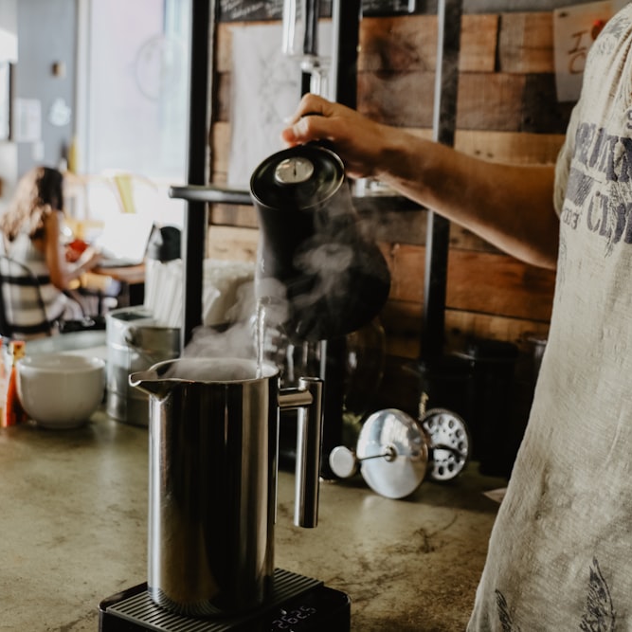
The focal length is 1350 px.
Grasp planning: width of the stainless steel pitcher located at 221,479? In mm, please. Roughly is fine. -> 128
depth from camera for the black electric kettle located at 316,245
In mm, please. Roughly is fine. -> 1211
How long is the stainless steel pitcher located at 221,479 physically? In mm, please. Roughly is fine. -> 199
